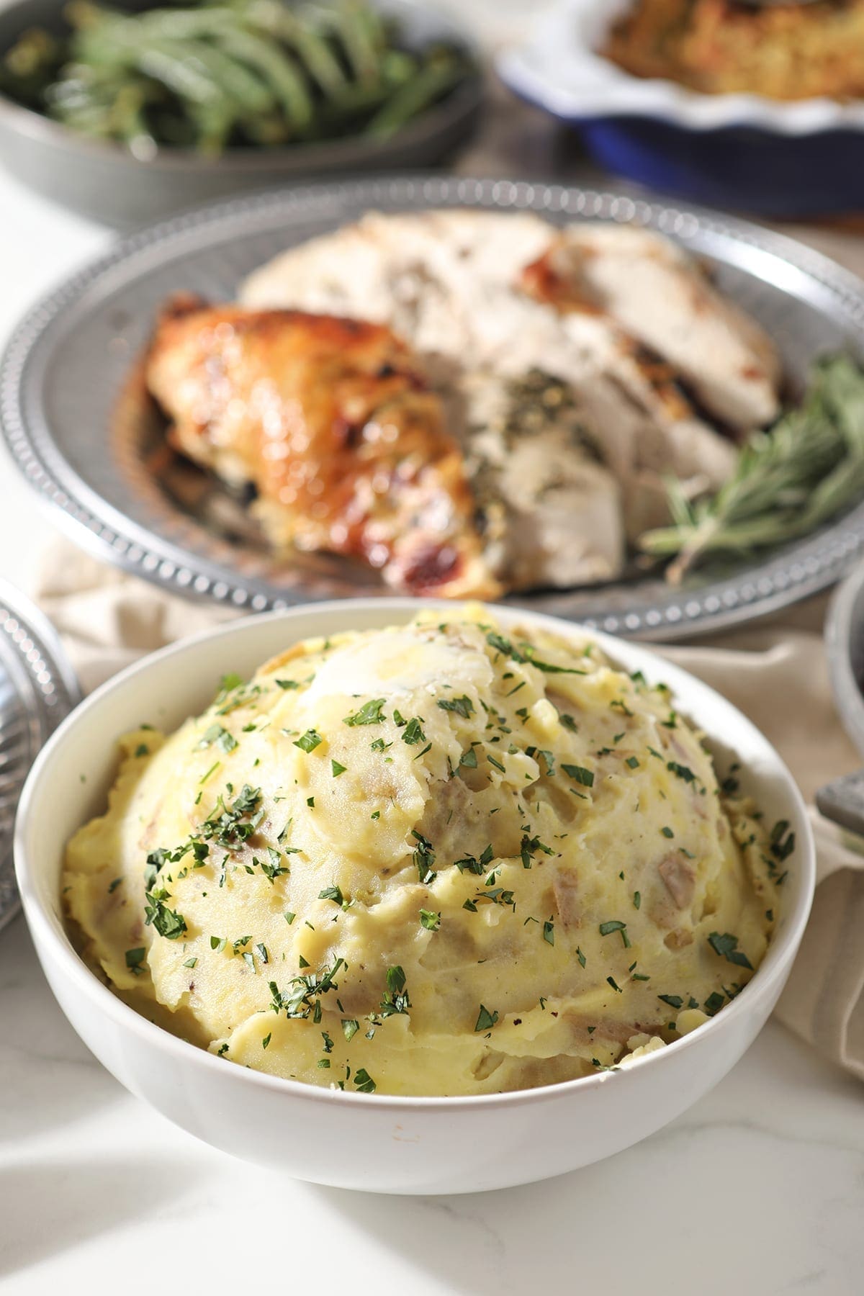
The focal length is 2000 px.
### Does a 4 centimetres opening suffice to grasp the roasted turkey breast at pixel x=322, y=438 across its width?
No

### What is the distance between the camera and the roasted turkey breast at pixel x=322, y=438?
It's roughly 73.0 centimetres from the lens.

